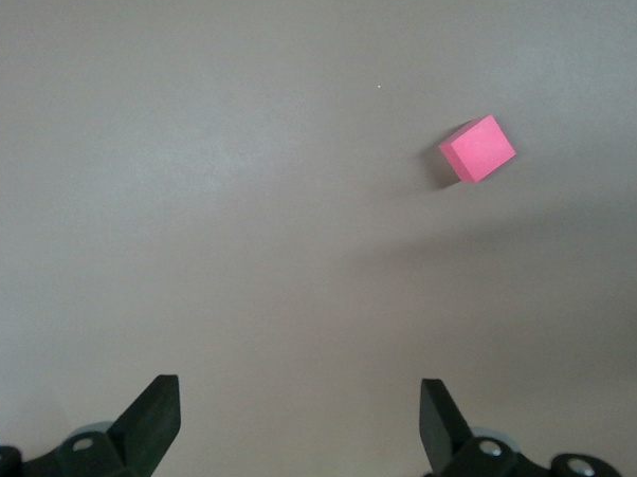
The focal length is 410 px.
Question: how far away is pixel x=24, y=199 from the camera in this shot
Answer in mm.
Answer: Pixel x=24, y=199 sits about 601mm away.

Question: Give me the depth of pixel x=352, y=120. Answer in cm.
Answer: Somewhere near 55.8cm.

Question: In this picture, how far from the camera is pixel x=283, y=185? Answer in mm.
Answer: It's roughly 579mm from the lens.

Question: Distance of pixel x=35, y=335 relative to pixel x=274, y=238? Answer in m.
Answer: It comes to 0.412m.

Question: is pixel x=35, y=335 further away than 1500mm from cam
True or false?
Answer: False

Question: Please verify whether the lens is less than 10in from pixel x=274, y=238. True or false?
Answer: False

